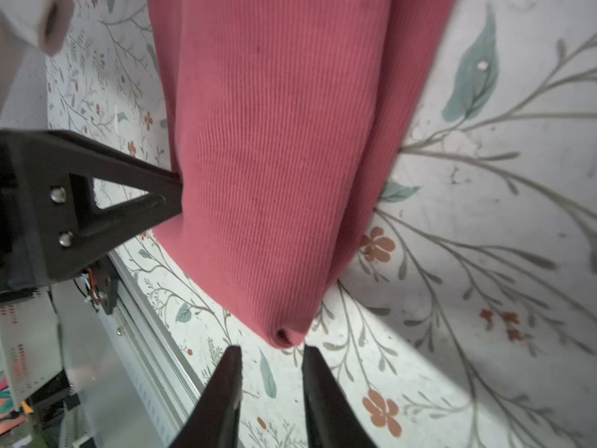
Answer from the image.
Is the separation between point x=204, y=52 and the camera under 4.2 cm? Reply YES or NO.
NO
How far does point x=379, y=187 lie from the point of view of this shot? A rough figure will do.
11 cm
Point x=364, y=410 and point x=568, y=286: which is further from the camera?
Point x=364, y=410
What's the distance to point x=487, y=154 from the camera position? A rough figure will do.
9 cm
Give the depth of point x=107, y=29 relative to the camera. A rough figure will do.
23 cm
